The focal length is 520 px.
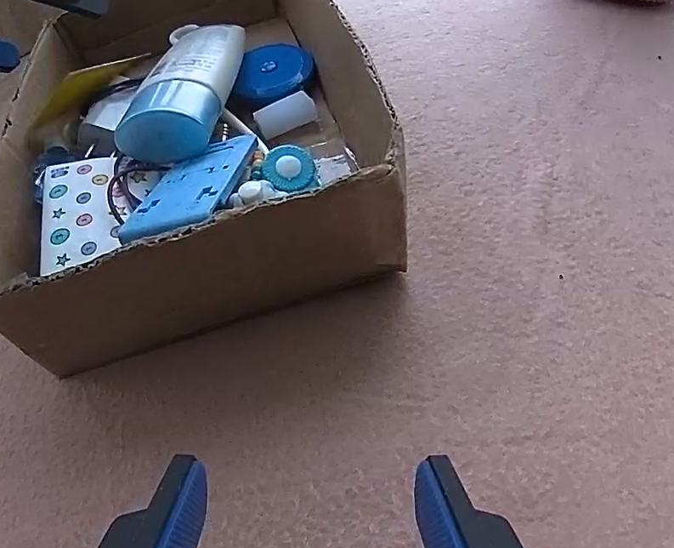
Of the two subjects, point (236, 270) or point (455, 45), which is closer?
point (236, 270)

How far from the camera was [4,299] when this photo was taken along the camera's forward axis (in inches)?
6.05

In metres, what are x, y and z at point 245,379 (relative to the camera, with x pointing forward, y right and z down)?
(0.193, -0.035, 0.040)

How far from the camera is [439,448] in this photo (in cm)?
16.8

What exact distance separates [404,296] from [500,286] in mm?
39

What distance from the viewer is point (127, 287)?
0.165 meters

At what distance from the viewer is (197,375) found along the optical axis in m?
0.197

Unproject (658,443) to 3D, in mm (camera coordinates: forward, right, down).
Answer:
(156, 117, 57)

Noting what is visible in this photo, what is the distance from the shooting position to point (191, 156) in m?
0.214

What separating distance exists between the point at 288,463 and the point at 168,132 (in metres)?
0.140

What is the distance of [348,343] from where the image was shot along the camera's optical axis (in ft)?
0.645

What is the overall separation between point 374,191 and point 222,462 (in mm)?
107

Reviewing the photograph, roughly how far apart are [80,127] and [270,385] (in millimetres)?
175

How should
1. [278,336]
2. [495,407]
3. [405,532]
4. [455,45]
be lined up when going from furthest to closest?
[455,45]
[278,336]
[495,407]
[405,532]

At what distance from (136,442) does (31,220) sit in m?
0.122

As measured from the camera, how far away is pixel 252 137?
0.218 m

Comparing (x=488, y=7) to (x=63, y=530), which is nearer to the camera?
(x=63, y=530)

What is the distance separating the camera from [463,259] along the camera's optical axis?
8.32 inches

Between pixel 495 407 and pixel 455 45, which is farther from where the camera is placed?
pixel 455 45

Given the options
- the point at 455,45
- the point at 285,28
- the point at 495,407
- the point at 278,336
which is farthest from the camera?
the point at 285,28

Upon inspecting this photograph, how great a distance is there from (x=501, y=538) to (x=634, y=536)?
0.329 feet

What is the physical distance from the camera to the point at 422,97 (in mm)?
277

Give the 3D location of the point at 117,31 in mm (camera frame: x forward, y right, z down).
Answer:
(325, -153, -179)
